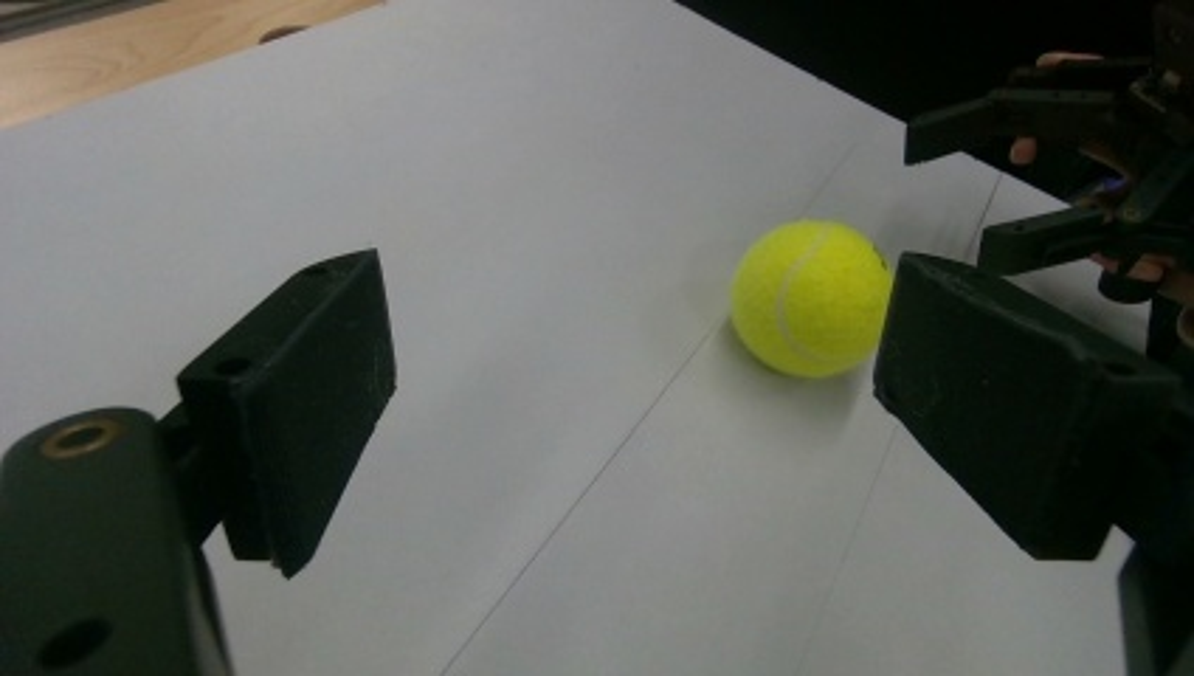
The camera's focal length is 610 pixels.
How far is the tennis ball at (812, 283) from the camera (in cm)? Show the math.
True size ≈ 6.3 cm
Edge pixels: (812, 221), (812, 376)
Size in pixels = 376 − 221 = 155 px
Distance = focal length × true size / size in pixels = 610 × 6.3 / 155 = 24.8 cm
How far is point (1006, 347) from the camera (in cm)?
7.5
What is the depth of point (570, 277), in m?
0.286
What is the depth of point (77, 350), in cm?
21.4
